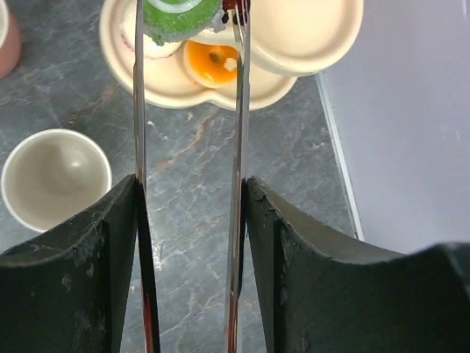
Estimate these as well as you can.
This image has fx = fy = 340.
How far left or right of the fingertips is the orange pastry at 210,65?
0.020 metres to the right
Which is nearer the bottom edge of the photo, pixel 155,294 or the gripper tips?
pixel 155,294
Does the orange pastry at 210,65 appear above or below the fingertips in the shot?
above
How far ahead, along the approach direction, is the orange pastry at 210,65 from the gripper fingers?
0.224 metres
